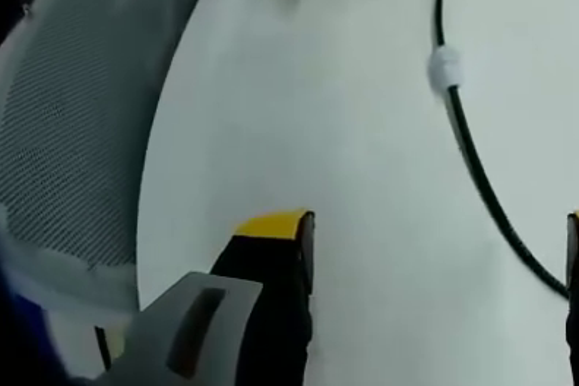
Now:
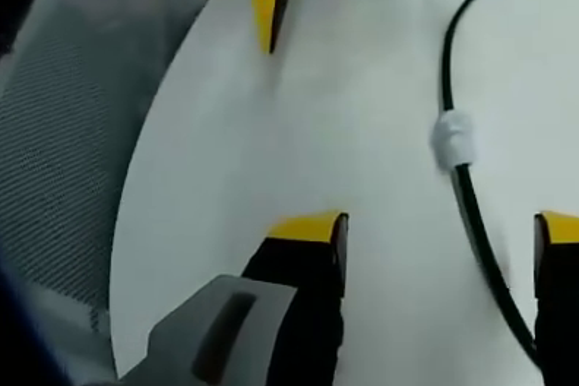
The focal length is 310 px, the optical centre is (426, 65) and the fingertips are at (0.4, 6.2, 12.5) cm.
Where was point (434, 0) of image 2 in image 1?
out of view
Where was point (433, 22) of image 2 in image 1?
out of view
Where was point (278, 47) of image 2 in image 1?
out of view
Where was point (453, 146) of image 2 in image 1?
[446, 71]
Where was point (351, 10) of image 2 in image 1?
out of view
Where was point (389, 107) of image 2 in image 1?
[391, 44]
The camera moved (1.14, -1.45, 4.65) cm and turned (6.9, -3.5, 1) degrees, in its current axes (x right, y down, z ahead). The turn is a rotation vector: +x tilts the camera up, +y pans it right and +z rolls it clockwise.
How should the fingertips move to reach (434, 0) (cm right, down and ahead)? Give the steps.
Same point in image 1: out of view, so can't triangulate
Depth ~ 29.8 cm
Right of the camera = (x - centre x) * depth / focal length = (434 - 426) * 29.8 / 310 = 0.8 cm
Down from the camera = (y - centre y) * depth / focal length = (0 - 65) * 29.8 / 310 = -6.2 cm
From the fingertips = (right, down, depth) - fingertips = (0.8, -6.2, 29.8) - (0.4, 6.2, 12.5) = (0.4, -12.4, 17.3) cm
Between the fingers? no
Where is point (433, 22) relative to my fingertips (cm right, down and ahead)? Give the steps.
Same point in image 1: out of view, so can't triangulate
Depth ~ 27.3 cm
Right of the camera = (x - centre x) * depth / focal length = (433 - 426) * 27.3 / 310 = 0.6 cm
Down from the camera = (y - centre y) * depth / focal length = (22 - 65) * 27.3 / 310 = -3.8 cm
From the fingertips = (right, down, depth) - fingertips = (0.6, -3.8, 27.3) - (0.4, 6.2, 12.5) = (0.2, -10.0, 14.8) cm
Between the fingers? no
